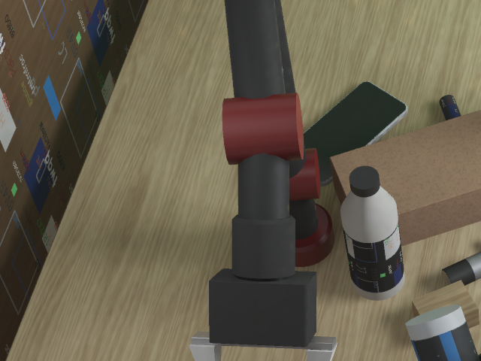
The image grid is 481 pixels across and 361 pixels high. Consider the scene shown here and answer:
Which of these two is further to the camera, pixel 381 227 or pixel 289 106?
pixel 381 227

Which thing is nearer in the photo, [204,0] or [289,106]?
[289,106]

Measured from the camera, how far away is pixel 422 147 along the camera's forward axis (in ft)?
5.561

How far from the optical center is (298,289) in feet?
3.969

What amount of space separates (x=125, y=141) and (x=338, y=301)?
13.91 inches

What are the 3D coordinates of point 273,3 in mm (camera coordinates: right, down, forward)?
(27, -146, 1271)

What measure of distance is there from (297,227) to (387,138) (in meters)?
0.198

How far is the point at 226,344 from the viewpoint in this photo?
1.244 metres

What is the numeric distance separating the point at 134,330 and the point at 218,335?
1.509ft

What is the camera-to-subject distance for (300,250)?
5.469 ft

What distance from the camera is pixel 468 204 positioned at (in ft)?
5.467

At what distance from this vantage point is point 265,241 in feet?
3.982

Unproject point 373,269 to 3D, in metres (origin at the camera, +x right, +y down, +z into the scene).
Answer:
(0.139, 0.093, 1.606)

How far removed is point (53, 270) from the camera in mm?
1741

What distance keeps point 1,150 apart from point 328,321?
1.410 feet

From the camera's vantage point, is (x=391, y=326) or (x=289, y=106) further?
(x=391, y=326)

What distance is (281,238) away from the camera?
1.217m
